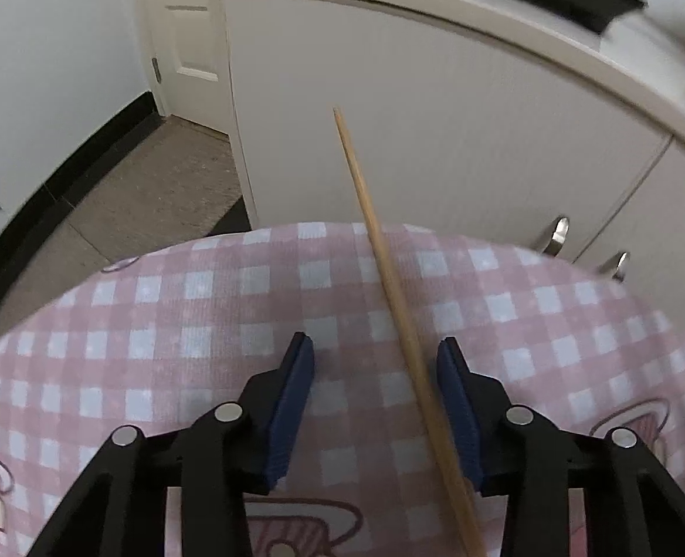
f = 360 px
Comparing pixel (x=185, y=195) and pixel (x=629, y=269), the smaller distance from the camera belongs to pixel (x=629, y=269).
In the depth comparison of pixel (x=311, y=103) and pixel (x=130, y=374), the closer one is pixel (x=130, y=374).
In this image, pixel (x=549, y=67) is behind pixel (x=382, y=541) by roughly 75 millimeters.
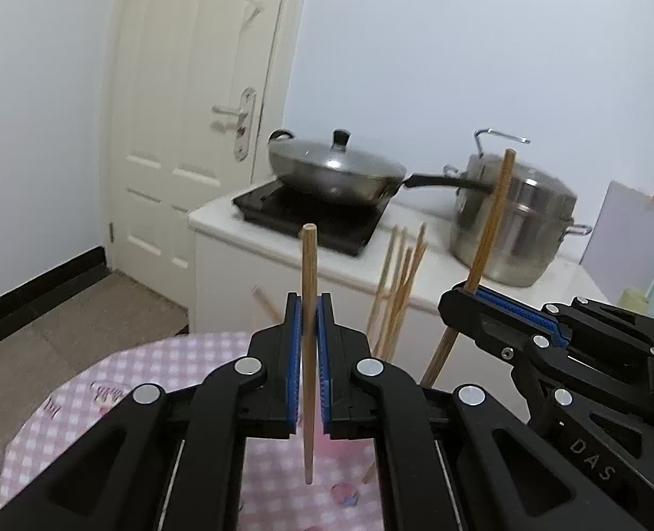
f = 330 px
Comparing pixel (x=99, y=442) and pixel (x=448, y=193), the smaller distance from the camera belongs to pixel (x=99, y=442).
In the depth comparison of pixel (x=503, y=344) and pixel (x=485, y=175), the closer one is pixel (x=503, y=344).
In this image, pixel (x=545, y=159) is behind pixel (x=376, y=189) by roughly 147 millimeters.
